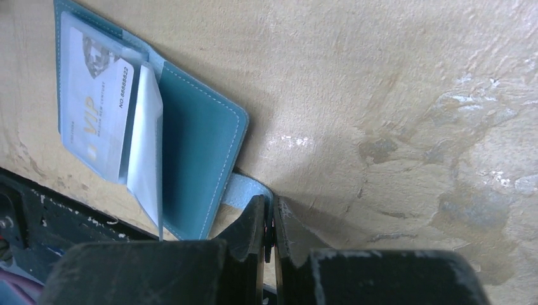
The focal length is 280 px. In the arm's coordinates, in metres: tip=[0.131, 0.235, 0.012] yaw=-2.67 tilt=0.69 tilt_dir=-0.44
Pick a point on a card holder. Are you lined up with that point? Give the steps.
Card holder: at (204, 122)
Spot straight below the gripper: (275, 200)
Gap right in the picture ≈ -0.039 m
Gap up in the picture ≈ 0.041 m
Picture right, in the arm's axes = (cos(yaw), sin(yaw)) = (cos(-2.67), sin(-2.67)) = (-0.891, -0.454)
Picture up, in the arm's axes = (-sin(yaw), cos(yaw)) = (0.454, -0.891)
Move = gap right × picture right + gap up × picture up = -0.039 × (-0.891, -0.454) + 0.041 × (0.454, -0.891) = (0.053, -0.019) m
Goal = tip + move = (0.131, 0.235) + (0.053, -0.019) = (0.184, 0.216) m
Length of the move = √(0.053² + (-0.019)²) = 0.056 m
Lined up (within 0.02 m)? 0.056 ≥ 0.02, so no
